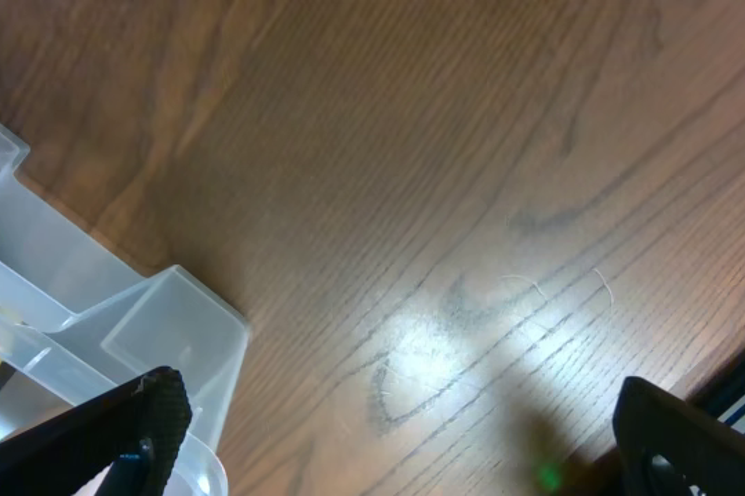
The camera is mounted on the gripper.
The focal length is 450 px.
The left-right offset of the container at pixel [84, 323] with respect to the end effector is 20 cm to the left.
The container at pixel [84, 323] lies ahead of the gripper tips, along the gripper axis, by 16 cm.
